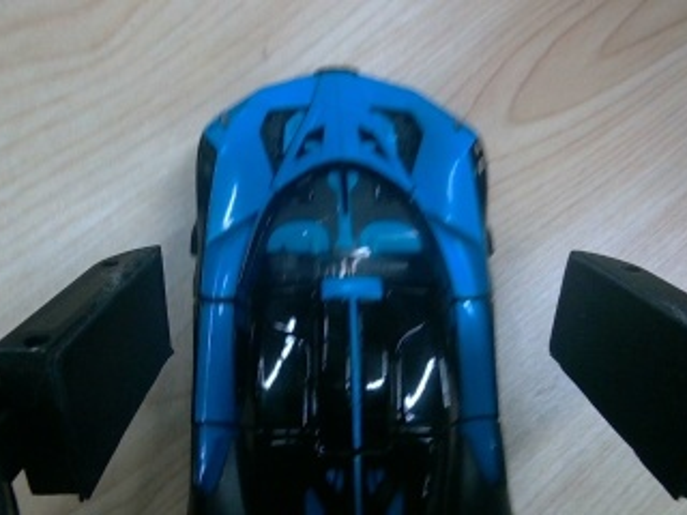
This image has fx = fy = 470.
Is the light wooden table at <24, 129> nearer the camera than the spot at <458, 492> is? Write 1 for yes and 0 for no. 0
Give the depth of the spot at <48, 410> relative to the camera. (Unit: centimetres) ~6.1cm
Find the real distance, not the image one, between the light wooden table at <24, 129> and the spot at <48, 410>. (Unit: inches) ~4.0in
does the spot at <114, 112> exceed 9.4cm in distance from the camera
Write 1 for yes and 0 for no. 1
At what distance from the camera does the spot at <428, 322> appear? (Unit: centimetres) ~8.9cm
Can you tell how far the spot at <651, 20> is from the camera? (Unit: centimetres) ~15.4cm
